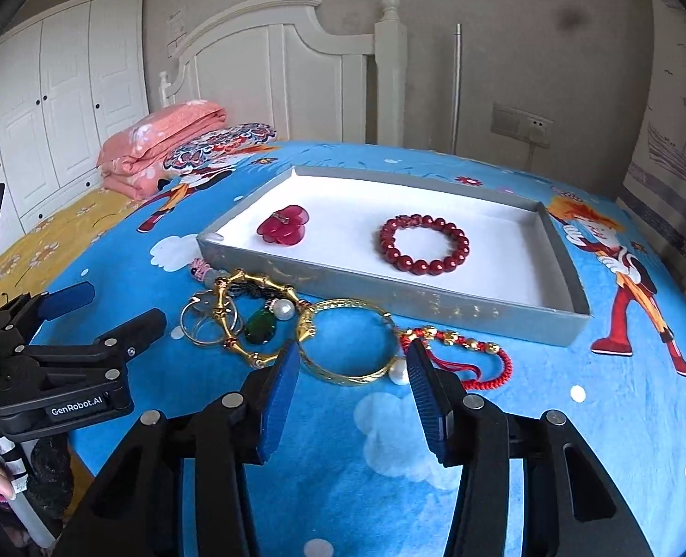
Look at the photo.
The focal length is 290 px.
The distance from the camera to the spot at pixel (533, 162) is 24 inches.
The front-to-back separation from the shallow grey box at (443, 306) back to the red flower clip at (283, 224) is 3 inches.
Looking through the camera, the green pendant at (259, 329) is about 7 inches away.
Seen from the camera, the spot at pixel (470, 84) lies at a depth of 23 inches.
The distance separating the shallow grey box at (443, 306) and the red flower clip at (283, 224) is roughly 6 inches.
